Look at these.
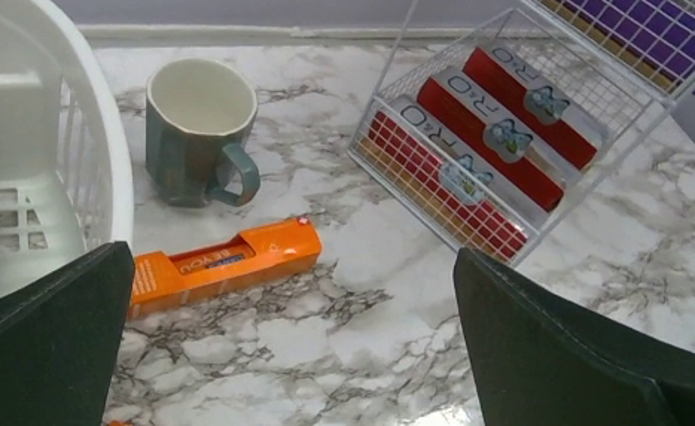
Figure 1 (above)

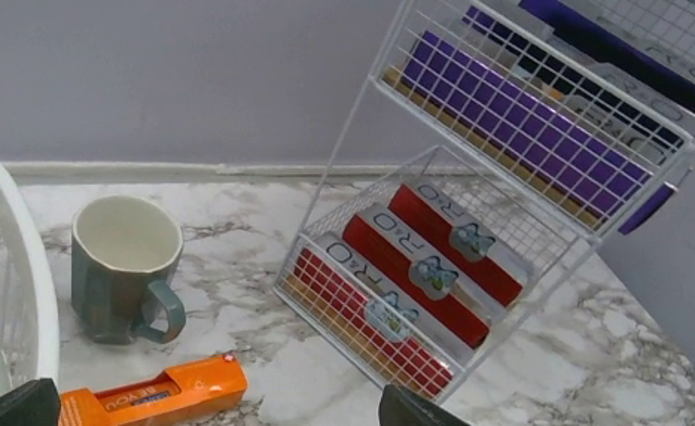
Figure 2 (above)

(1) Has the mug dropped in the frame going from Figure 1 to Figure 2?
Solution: yes
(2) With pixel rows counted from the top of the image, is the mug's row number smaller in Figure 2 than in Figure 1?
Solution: no
